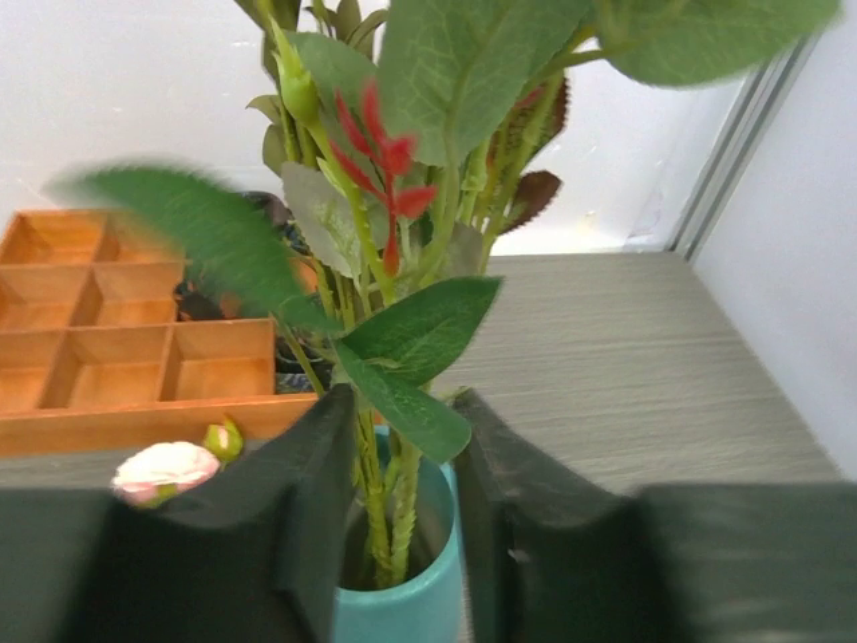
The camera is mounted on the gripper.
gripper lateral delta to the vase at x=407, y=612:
Right 2 millimetres
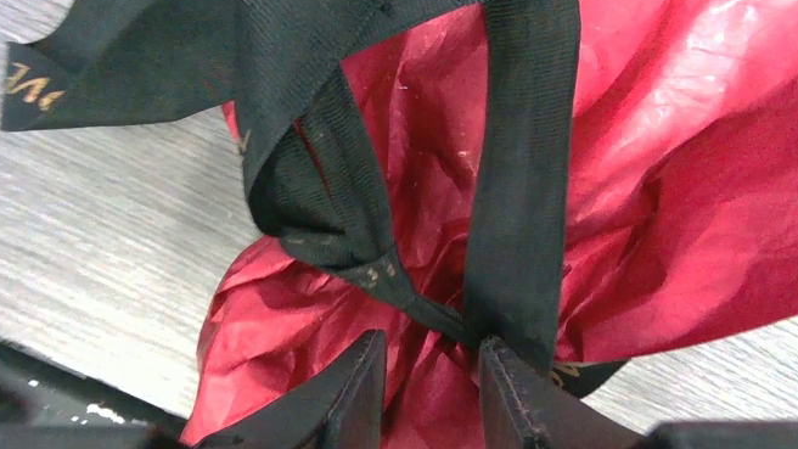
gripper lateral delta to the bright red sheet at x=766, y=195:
Right 86 millimetres
